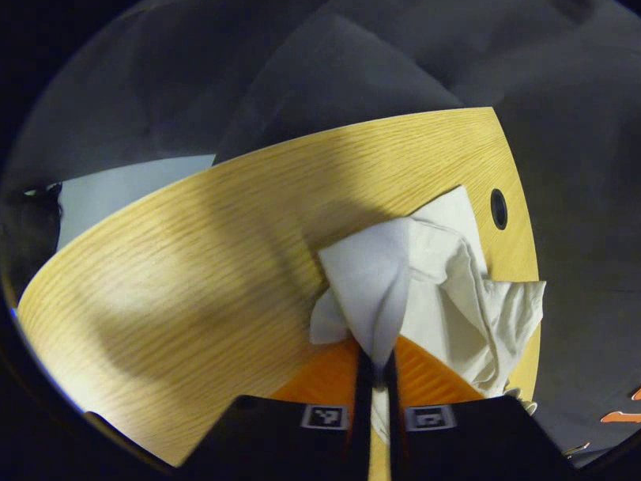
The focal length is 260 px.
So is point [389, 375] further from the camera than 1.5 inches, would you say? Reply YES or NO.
YES
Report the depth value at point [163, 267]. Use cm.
around 10.8 centimeters
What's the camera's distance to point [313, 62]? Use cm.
around 29.4 centimeters
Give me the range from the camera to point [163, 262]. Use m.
around 0.108 meters
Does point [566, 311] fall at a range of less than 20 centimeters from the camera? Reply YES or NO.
NO
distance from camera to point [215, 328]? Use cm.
around 11.6 centimeters
